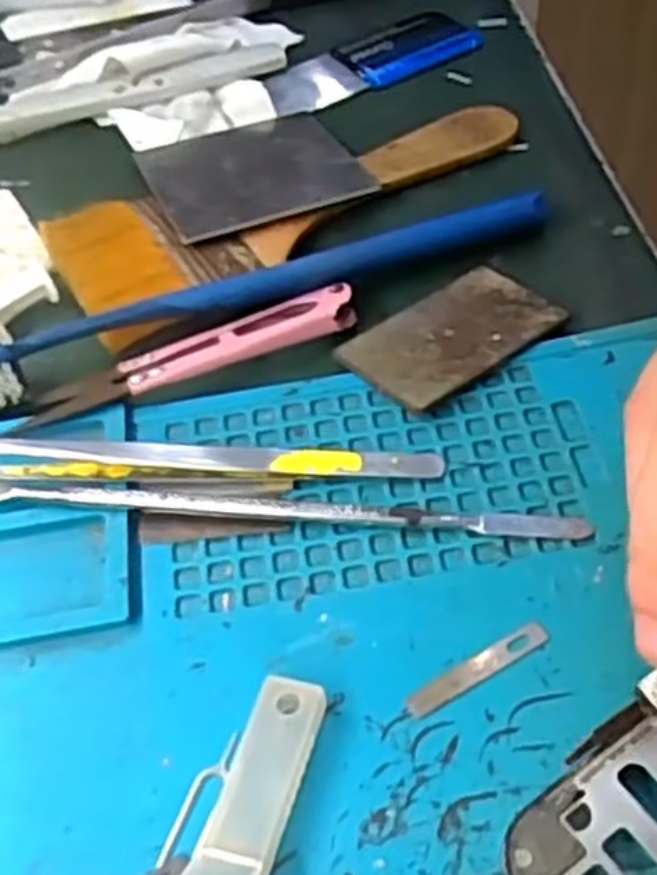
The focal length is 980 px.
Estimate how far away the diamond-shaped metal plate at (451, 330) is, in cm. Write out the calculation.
Edge pixels: (336, 357), (567, 314)
Real span ≈ 6.7 cm
Span in the image = √((567 − 336)² + (357 − 314)²) = 235 px
Distance = focal length × real span ÷ span in the image = 980 × 6.7 ÷ 235 = 27.9 cm
